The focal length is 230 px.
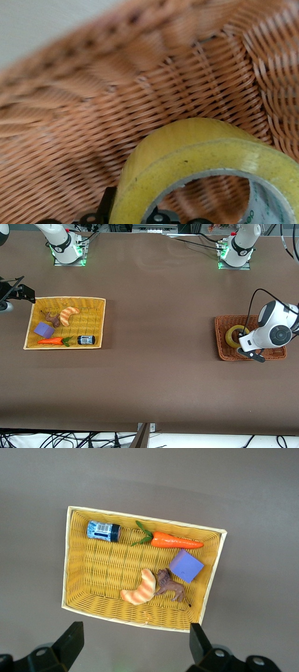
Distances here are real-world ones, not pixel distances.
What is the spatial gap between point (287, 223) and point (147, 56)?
113mm

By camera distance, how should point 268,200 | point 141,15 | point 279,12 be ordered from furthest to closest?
point 268,200 → point 279,12 → point 141,15

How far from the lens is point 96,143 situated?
17.3 cm

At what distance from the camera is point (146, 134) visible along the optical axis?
171 mm

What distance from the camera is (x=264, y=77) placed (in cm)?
15.6

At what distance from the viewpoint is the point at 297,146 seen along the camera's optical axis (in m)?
0.16

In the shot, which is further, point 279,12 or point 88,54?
point 279,12

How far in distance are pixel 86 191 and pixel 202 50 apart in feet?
0.47

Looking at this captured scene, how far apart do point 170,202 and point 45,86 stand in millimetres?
141

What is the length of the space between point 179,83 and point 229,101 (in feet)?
0.13

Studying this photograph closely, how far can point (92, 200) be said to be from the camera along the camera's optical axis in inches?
7.59

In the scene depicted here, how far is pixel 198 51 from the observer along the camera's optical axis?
0.15 meters

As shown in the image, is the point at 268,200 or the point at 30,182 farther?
the point at 30,182

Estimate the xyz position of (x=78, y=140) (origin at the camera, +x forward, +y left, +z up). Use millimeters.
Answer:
(172, 54, -22)

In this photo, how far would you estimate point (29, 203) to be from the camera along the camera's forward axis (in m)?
0.19

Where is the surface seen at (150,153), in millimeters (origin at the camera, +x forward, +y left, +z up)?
(120, 0, -22)

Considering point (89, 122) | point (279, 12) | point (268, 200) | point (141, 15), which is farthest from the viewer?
point (89, 122)

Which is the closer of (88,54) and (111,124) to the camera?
(88,54)

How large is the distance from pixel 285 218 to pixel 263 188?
0.03 m

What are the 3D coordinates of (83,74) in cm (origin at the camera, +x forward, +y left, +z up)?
(11.3, 3.3, 1.9)

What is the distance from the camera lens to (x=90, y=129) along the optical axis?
16.9cm

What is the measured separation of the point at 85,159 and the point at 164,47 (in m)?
0.10

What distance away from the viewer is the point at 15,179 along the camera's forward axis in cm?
18.2
